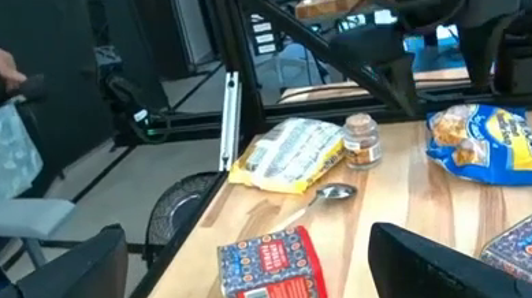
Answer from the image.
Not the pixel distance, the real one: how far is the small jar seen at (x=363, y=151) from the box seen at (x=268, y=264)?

227 mm

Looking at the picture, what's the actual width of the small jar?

39 mm

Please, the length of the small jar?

65 mm

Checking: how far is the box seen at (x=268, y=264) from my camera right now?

369 mm

